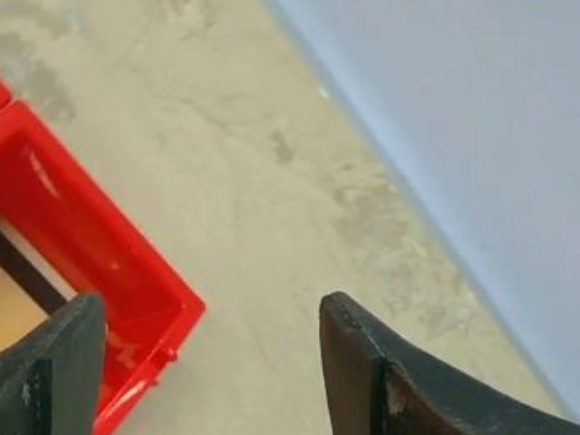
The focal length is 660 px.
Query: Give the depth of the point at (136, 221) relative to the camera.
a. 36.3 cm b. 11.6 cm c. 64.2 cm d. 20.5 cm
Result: a.
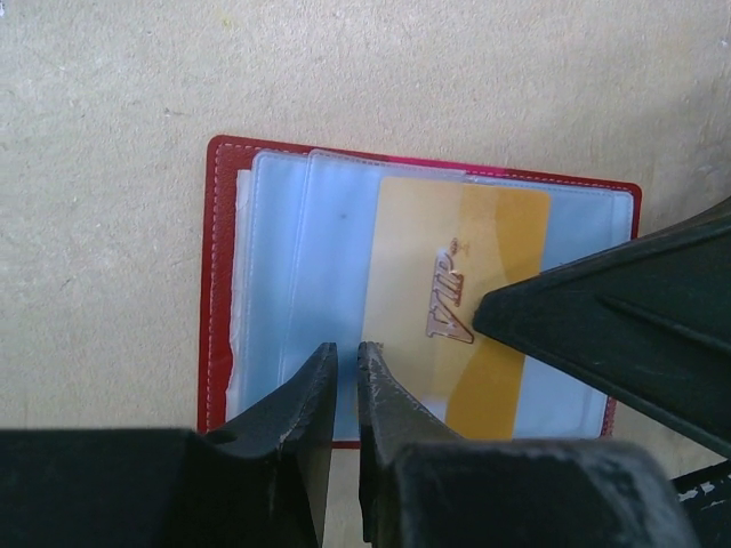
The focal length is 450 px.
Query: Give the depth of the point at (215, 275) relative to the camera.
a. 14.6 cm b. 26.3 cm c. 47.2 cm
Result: a.
